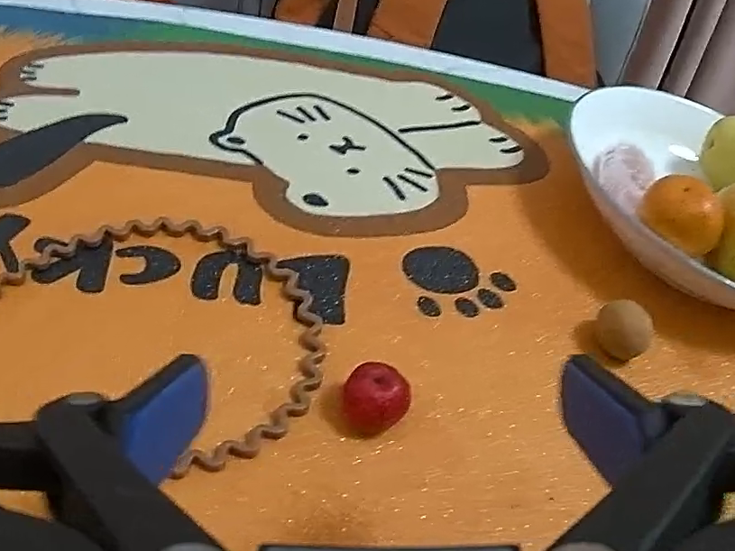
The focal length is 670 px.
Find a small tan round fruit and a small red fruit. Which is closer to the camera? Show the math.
Small tan round fruit: pixel (621, 326), depth ≈ 27.5 cm
Small red fruit: pixel (376, 391), depth ≈ 22.1 cm
Comparison: 22.1 < 27.5
Closer: small red fruit
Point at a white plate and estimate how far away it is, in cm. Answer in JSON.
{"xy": [666, 127], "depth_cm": 42.4}
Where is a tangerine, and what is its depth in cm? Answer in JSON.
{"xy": [682, 208], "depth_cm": 29.3}
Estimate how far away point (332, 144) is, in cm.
36.6
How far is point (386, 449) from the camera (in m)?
0.225
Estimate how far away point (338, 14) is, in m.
0.668
